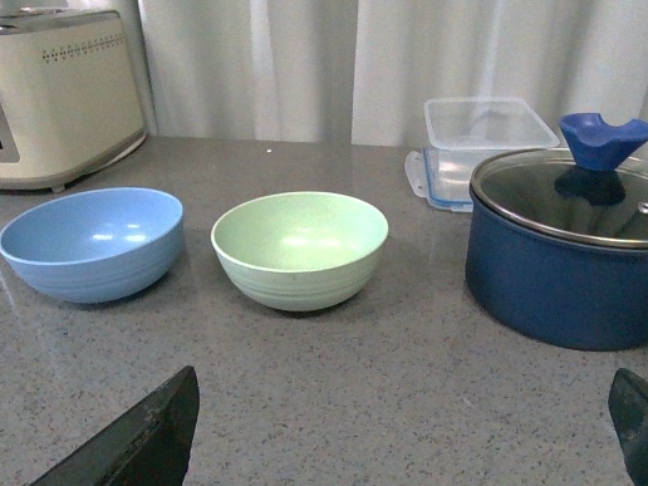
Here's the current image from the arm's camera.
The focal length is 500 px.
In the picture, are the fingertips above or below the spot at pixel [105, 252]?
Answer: The fingertips appear below the spot at pixel [105, 252] in the picture.
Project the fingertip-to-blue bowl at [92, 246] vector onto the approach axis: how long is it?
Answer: Ignoring sideways offset, the blue bowl at [92, 246] is ahead of the fingertips along the approach axis by 30.7 cm.
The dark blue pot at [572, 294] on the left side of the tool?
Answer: no
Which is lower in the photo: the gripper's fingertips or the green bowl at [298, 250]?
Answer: The gripper's fingertips are lower in the photo.
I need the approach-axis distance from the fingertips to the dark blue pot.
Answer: Along the tool axis, the dark blue pot sits beyond the tool tip by 19.3 cm.
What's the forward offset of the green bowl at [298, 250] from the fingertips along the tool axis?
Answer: Along the gripper's pointing direction, the green bowl at [298, 250] lies ahead of the fingertips by 30.8 cm.
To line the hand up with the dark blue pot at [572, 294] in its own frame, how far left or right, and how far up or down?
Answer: To line the gripper up with the dark blue pot at [572, 294] in its own frame, it should move 13.1 cm right and 10.5 cm down.
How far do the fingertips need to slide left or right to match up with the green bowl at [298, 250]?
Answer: The left-right offset of the green bowl at [298, 250] with respect to the end effector is 5.7 cm left.
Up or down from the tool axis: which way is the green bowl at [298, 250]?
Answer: For pointing at the green bowl at [298, 250], the required vertical shift in the gripper's frame is down.
